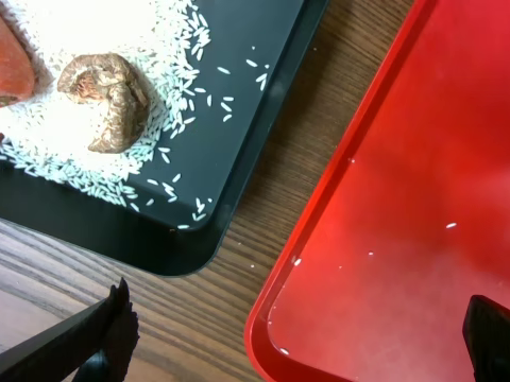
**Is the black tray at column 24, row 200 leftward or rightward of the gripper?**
Pretty sure it's left.

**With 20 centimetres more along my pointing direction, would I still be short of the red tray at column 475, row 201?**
Nope

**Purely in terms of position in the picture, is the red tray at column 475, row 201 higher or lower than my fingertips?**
In the picture, the red tray at column 475, row 201 appears higher than the fingertips.

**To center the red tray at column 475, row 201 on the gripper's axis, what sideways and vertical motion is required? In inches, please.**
It's 4.5 inches to the right and 1.2 inches down.

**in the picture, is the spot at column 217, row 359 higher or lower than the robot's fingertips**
In the picture, the spot at column 217, row 359 appears lower than the robot's fingertips.

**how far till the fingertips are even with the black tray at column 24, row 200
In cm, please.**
Around 8.8 centimetres forward.

